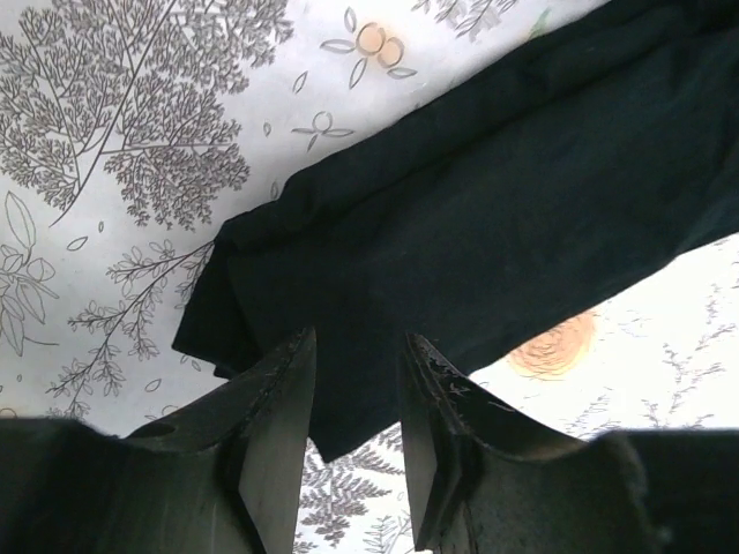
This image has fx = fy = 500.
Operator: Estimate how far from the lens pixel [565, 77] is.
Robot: 16.0cm
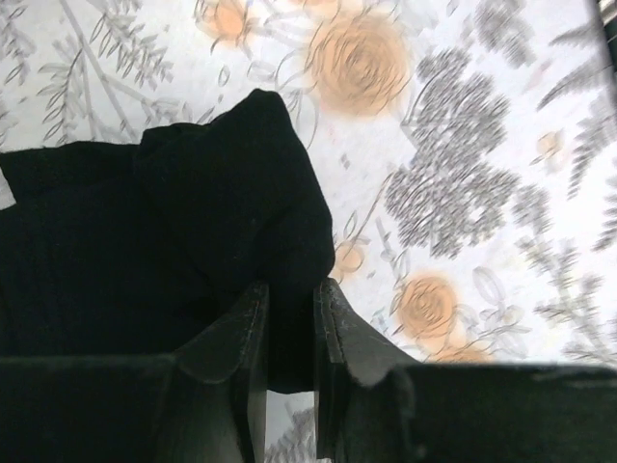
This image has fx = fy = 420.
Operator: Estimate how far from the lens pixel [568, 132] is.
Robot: 18.5cm
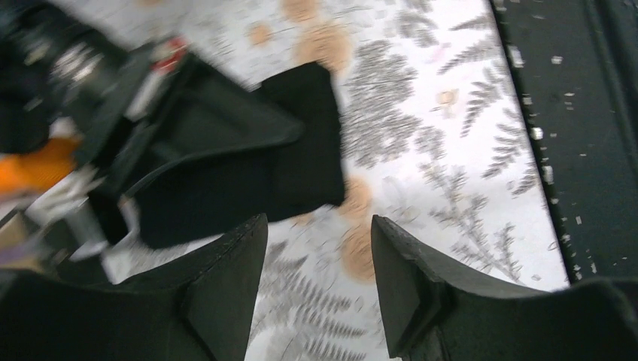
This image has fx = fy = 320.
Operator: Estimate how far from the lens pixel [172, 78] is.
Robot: 18.1cm
